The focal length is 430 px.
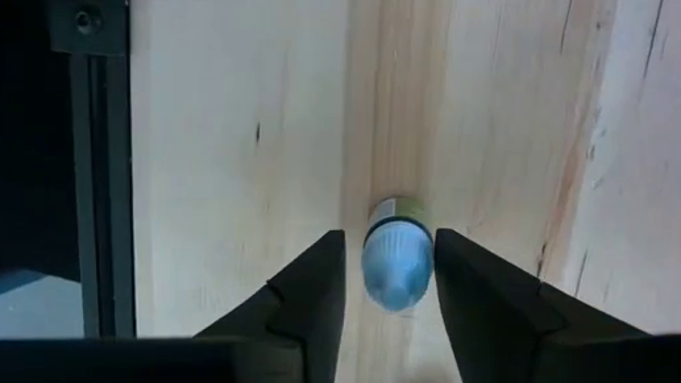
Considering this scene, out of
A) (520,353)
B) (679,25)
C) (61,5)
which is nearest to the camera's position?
(520,353)

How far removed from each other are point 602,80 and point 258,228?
11.1 centimetres

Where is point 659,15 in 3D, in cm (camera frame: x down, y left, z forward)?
(-4.7, -8.6, 10.9)

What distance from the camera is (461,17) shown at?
0.12 m

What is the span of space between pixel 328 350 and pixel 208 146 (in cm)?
8.2

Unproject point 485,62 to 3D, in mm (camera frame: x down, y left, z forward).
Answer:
(-37, -41, 119)

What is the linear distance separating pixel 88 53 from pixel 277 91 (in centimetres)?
6.0

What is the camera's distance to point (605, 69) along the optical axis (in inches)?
4.50

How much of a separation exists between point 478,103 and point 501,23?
23mm

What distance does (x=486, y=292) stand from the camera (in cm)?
7.4

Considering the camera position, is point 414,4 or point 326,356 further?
point 414,4

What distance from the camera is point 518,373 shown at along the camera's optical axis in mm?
64

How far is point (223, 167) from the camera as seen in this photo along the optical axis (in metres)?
0.14

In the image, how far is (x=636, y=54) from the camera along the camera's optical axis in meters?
0.11

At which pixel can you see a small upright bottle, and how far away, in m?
(397, 265), 0.098 m

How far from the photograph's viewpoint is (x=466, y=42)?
0.390ft

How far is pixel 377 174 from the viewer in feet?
0.43

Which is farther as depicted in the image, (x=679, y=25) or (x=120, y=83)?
(x=120, y=83)
